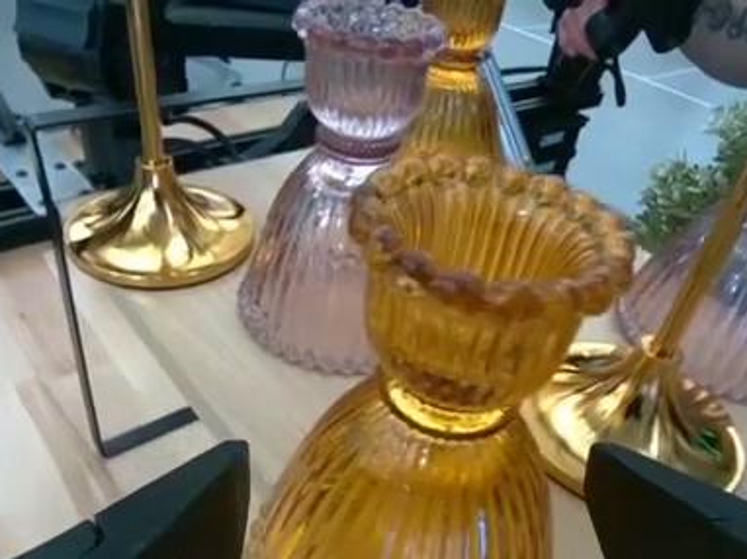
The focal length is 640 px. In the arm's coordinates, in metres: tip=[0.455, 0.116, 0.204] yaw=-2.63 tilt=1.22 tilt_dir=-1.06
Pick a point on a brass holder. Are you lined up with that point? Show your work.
Brass holder: at (618, 397)
Spot straight below the gripper: (424, 467)
Offset right in the image ≈ 0.057 m
Offset up in the image ≈ 0.051 m
Image right, in the arm's axes = (cos(yaw), sin(yaw)) = (cos(-2.63), sin(-2.63)) = (-0.872, -0.490)
Image up, in the arm's axes = (-sin(yaw), cos(yaw)) = (0.490, -0.872)
Move = offset right × image right + offset up × image up = 0.057 × (-0.872, -0.490) + 0.051 × (0.490, -0.872) = (-0.025, -0.072) m
Goal = tip + move = (0.455, 0.116) + (-0.025, -0.072) = (0.430, 0.044) m
Length of the move = √((-0.025)² + (-0.072)²) = 0.076 m
Lined up (within 0.02 m)? 0.076 ≥ 0.02, so no
